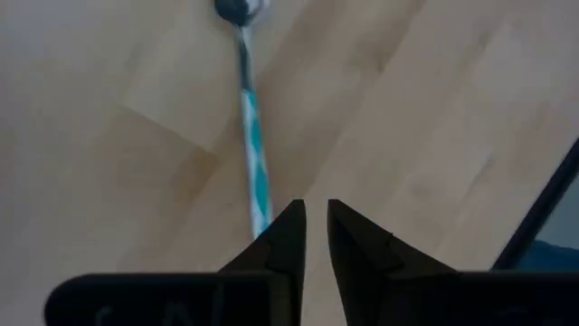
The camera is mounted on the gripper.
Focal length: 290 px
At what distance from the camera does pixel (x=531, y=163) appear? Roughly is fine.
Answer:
Around 21 cm
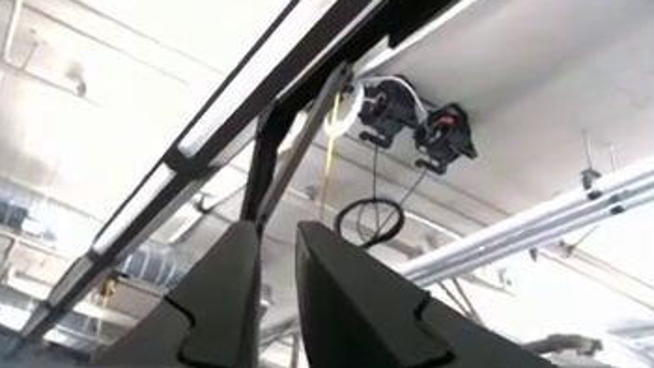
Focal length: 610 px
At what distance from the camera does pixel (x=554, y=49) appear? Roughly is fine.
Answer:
Around 252 cm
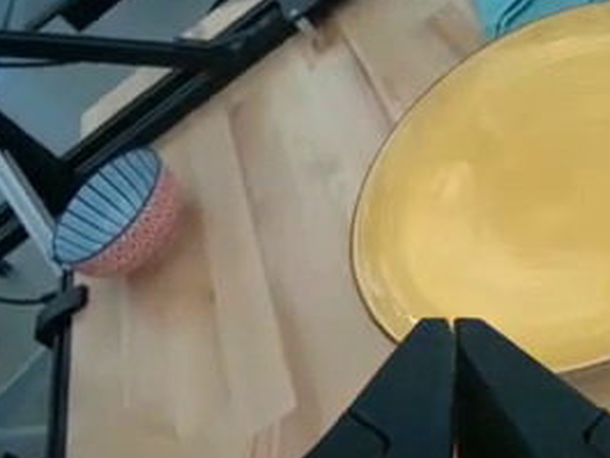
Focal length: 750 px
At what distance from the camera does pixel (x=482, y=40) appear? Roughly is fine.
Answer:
Around 56 cm
